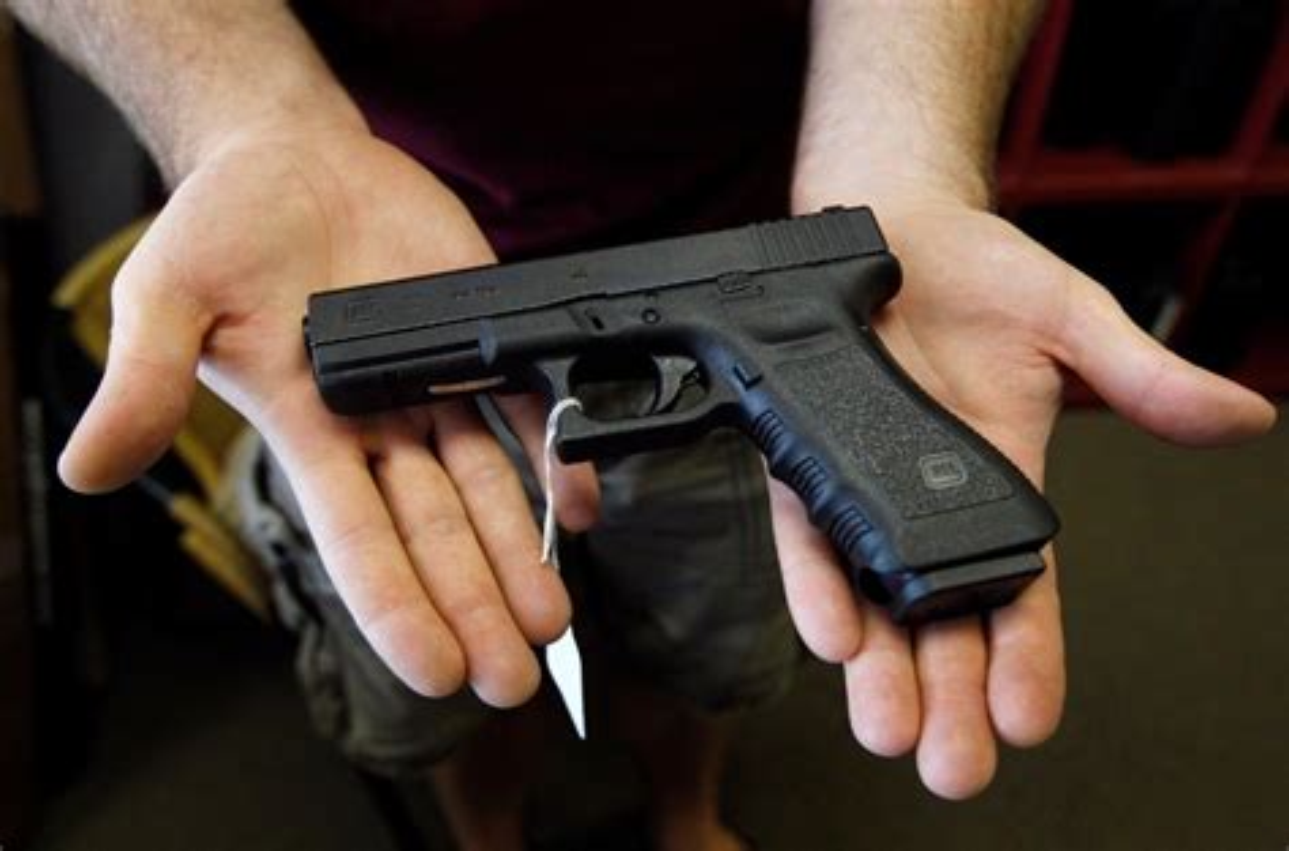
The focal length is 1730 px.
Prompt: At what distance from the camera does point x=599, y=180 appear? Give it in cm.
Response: 65.0 centimetres

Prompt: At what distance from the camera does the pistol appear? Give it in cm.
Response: 54.8 centimetres

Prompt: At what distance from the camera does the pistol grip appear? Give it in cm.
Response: 50.3 centimetres

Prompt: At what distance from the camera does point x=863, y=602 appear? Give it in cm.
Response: 50.9 centimetres

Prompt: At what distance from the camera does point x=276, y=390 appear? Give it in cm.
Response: 53.7 centimetres

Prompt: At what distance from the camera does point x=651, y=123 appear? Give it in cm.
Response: 64.4 centimetres

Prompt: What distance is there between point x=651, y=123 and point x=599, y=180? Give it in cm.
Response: 2.9 centimetres

